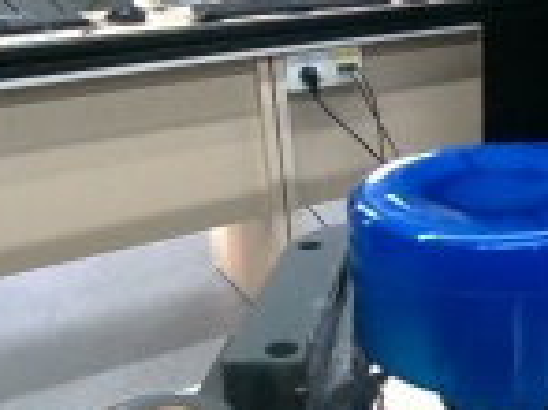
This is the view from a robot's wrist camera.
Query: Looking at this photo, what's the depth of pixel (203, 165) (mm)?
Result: 1736 millimetres.
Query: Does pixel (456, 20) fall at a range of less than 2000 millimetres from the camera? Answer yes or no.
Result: Yes.
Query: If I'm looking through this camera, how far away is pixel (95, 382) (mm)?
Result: 1889 millimetres.
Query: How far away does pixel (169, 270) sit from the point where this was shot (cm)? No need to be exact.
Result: 241 centimetres.
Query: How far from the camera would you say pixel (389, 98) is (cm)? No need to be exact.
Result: 178 centimetres.
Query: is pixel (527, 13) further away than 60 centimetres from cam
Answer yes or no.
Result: Yes.
